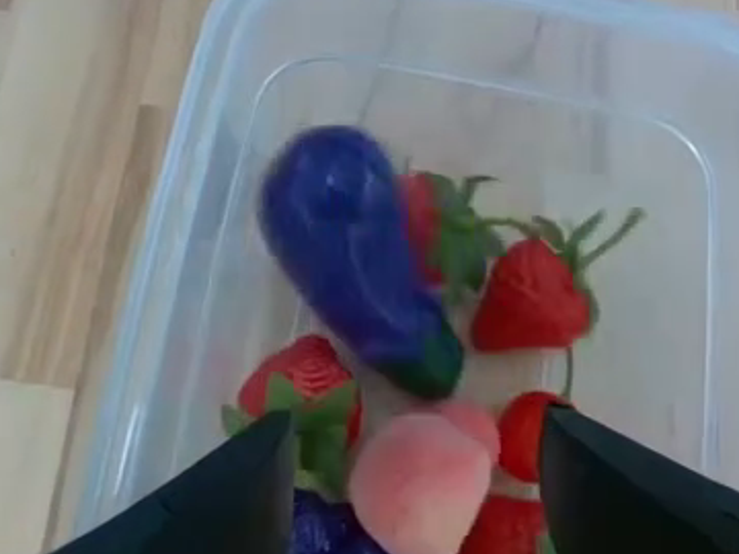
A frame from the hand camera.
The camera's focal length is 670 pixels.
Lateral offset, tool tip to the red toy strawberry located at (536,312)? 0.037 m right
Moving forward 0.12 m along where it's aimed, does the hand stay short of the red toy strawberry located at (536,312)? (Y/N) N
